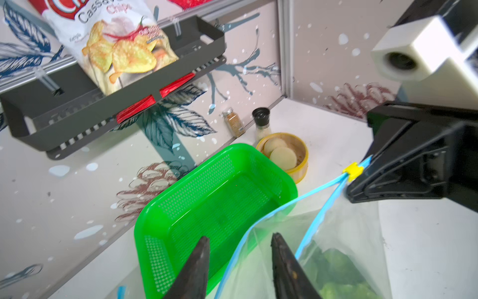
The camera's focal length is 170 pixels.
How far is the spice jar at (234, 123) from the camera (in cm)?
67.4
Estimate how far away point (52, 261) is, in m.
0.466
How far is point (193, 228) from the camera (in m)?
0.482
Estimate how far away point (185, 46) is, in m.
0.448
